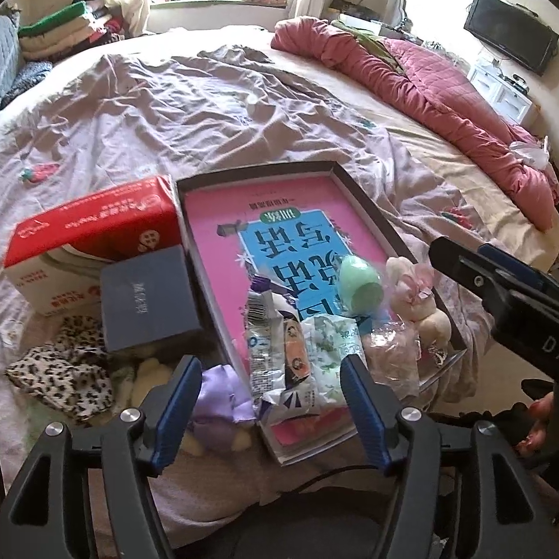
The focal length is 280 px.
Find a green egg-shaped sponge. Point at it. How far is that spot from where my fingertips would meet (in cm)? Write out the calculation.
Where the fingertips would meet: pixel (272, 360), depth ≈ 13.1 cm
Green egg-shaped sponge: pixel (359, 279), depth ≈ 24.7 cm
Ahead = object depth - fingertip depth = 24.7 - 13.1 = 11.6 cm
Right of the fingertips ≈ 8.0 cm
Down from the fingertips ≈ -4.2 cm
Distance = √(ahead² + right² + down²) = √(11.6² + 8.0² + (-4.2)²) = 14.7 cm
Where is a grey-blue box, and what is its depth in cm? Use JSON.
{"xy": [150, 297], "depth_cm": 19.1}
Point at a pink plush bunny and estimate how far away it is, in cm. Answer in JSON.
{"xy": [416, 288], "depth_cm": 24.6}
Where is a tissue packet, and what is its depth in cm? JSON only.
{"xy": [331, 347], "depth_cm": 21.3}
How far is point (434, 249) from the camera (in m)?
0.13
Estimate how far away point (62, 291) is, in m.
0.20
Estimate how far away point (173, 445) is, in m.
0.08
